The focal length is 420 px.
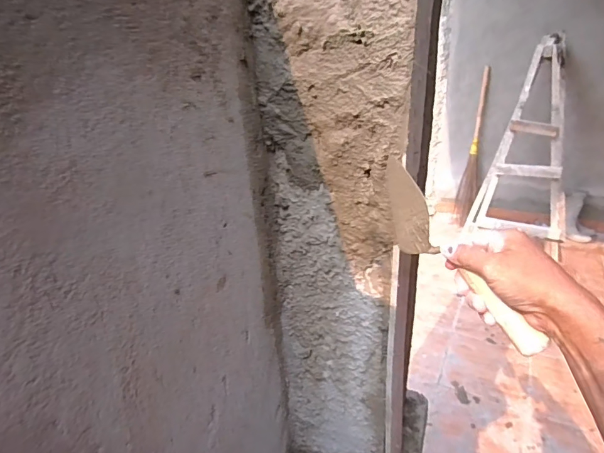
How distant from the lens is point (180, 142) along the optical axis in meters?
0.45

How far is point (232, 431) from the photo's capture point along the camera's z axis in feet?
2.13

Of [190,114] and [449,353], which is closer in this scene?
[190,114]

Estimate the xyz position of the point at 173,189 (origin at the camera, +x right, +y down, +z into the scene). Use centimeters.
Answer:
(-13.3, -3.8, 44.0)

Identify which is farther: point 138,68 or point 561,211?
point 561,211

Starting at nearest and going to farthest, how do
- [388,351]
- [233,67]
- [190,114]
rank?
[190,114]
[233,67]
[388,351]

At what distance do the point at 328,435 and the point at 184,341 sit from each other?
0.53m

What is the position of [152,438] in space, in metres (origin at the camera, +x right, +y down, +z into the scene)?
(-0.164, 0.233, 0.465)

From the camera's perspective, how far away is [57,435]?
348 millimetres

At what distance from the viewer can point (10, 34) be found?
275mm

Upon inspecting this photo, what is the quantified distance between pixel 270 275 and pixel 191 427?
0.26m

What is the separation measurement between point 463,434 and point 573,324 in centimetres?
165.6

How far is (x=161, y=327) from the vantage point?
0.45 meters

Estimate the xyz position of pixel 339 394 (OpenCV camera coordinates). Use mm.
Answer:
(71, 321, 807)

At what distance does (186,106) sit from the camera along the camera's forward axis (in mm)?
452

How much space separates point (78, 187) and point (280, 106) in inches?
12.36

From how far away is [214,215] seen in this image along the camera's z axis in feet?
1.72

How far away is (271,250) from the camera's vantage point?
692 millimetres

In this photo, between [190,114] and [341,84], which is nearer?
[190,114]

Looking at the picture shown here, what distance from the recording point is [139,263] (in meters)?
0.41

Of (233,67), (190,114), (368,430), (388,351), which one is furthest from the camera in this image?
(368,430)

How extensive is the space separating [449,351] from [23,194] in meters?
2.21

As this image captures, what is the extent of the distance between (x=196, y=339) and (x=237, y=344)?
118mm
